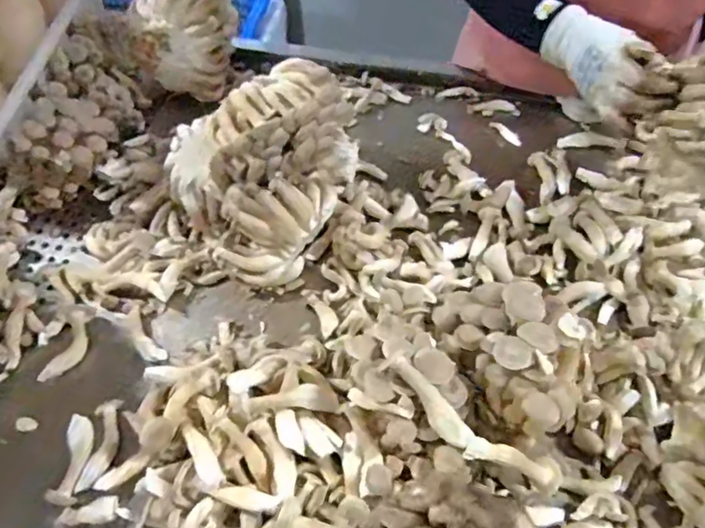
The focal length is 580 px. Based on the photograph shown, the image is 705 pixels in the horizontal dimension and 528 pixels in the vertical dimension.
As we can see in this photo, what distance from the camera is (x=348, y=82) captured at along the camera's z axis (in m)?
0.951

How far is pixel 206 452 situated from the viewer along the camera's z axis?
22.26 inches

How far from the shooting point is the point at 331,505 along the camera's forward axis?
0.529 metres

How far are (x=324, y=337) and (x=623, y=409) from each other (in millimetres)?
335

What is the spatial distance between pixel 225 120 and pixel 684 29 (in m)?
0.609

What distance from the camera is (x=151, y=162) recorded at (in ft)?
2.818

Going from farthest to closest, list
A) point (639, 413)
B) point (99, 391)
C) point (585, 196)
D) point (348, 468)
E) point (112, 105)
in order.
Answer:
point (112, 105)
point (585, 196)
point (99, 391)
point (639, 413)
point (348, 468)

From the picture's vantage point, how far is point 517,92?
923 mm

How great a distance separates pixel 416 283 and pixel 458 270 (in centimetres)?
6.3

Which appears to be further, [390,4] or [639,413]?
[390,4]

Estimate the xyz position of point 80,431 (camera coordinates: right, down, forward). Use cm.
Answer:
(-28.4, 17.5, 61.7)

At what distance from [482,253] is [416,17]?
4.041 ft

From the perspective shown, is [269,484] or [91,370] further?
[91,370]

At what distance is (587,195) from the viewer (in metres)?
0.769

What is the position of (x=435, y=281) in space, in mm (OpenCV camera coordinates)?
(100, 21, 698)

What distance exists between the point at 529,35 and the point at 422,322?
413 millimetres

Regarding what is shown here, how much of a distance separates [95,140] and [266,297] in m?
0.340

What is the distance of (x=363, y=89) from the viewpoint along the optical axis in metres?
0.935

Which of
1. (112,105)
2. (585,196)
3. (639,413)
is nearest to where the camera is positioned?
(639,413)

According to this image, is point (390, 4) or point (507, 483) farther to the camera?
point (390, 4)

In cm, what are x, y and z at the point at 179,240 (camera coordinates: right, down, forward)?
(-22.8, -3.1, 77.2)

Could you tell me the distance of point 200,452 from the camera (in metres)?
0.564

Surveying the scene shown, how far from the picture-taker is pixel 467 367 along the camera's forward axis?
616 millimetres
